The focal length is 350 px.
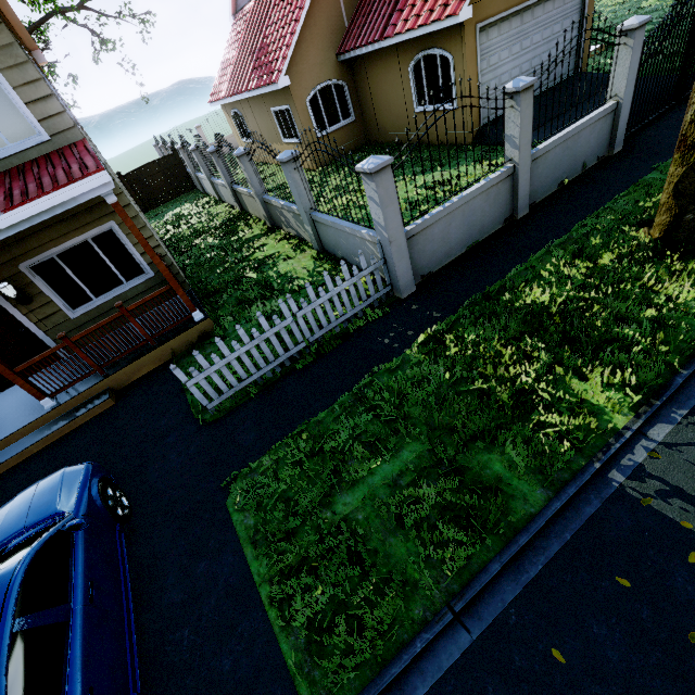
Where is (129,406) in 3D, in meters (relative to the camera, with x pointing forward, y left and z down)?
(6.68, 4.18, 1.14)

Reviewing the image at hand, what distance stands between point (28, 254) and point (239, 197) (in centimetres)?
773

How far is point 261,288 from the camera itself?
859 centimetres

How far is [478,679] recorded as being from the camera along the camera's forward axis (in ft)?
9.39

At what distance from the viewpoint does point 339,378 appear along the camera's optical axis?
5664 millimetres

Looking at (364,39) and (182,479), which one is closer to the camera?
(182,479)

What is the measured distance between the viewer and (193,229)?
14.2m

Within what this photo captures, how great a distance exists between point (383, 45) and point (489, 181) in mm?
8503

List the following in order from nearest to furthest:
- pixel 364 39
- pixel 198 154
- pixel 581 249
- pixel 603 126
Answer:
pixel 581 249, pixel 603 126, pixel 364 39, pixel 198 154

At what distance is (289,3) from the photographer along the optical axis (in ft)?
42.6

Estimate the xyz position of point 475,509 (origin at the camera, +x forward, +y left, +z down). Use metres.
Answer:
(3.77, -1.38, 1.76)

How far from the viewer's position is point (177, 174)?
64.5 ft

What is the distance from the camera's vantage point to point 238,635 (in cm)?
353

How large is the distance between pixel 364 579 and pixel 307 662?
2.78 feet

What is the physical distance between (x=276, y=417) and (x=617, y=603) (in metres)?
4.36

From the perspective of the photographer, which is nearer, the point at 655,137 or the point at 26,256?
the point at 26,256

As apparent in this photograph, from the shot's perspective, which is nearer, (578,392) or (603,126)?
(578,392)

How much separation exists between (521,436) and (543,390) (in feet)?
2.26

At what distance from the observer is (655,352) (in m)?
4.48

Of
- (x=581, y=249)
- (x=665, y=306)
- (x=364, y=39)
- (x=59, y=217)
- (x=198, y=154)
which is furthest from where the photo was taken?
(x=198, y=154)

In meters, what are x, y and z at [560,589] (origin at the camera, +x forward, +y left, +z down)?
(3.11, -1.91, 2.16)

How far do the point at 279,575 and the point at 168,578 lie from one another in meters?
1.43

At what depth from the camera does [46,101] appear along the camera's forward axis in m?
6.25
